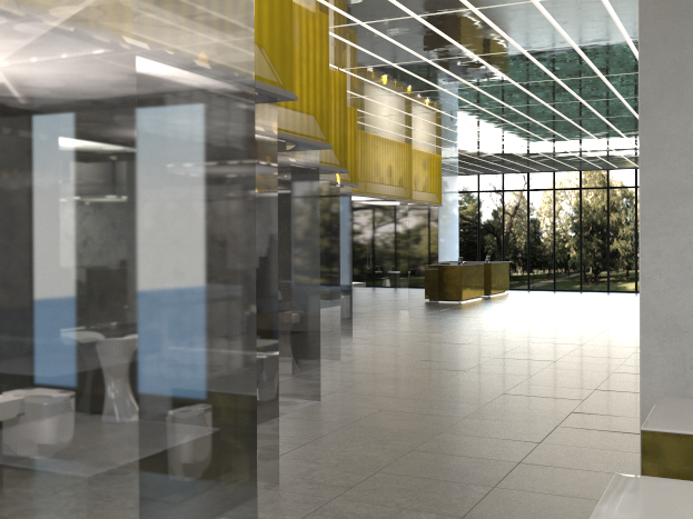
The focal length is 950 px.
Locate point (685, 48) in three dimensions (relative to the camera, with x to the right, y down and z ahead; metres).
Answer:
(3.17, -2.01, 9.73)

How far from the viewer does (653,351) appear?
9.89 meters

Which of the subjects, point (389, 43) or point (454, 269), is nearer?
point (389, 43)

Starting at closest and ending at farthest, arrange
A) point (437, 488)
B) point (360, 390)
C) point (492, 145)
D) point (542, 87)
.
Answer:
point (437, 488), point (360, 390), point (542, 87), point (492, 145)

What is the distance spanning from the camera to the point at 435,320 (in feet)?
99.7

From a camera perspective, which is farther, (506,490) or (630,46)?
(630,46)

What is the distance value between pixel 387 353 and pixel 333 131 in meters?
5.15

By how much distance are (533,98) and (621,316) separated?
11537mm

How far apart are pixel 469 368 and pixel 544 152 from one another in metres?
21.5

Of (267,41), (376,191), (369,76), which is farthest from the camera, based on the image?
(376,191)

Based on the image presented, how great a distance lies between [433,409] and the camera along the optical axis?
14223 mm

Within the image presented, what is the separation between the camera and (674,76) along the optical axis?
32.1 feet

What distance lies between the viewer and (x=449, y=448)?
1157 centimetres

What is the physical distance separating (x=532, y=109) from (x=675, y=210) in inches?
657

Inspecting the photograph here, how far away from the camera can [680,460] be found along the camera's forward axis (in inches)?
271

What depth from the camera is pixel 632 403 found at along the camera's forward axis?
15.2 meters

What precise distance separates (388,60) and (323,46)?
425cm

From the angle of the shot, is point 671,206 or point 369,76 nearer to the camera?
point 671,206

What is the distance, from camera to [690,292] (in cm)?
977

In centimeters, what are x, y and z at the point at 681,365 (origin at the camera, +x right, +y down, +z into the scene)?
(313, 101, 980)

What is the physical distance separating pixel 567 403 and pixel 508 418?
173cm

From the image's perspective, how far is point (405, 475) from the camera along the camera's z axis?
1018 centimetres

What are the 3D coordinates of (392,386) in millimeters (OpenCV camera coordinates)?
(716, 2133, 16408)
